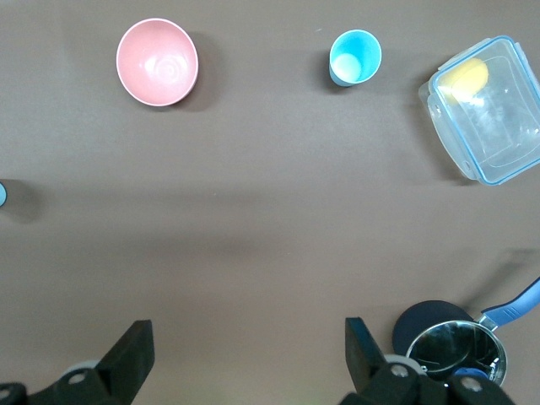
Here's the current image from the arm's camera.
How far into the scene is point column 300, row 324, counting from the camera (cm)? About 64.1cm.
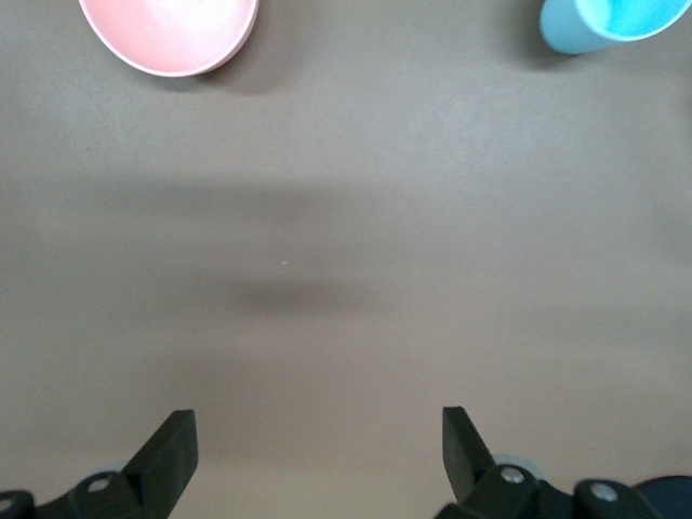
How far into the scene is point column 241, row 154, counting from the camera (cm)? About 37.3cm.
